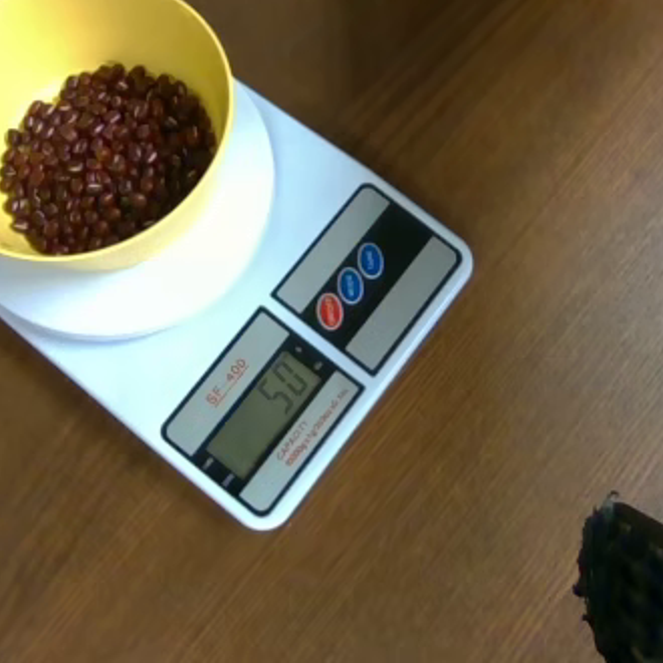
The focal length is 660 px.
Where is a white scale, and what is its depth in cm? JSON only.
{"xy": [238, 342], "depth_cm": 27.4}
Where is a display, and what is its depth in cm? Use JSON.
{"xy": [278, 394], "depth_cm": 27.2}
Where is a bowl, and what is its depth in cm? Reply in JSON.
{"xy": [69, 23], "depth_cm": 26.6}
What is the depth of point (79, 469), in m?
0.285
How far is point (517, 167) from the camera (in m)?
0.315
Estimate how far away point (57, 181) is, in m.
0.269
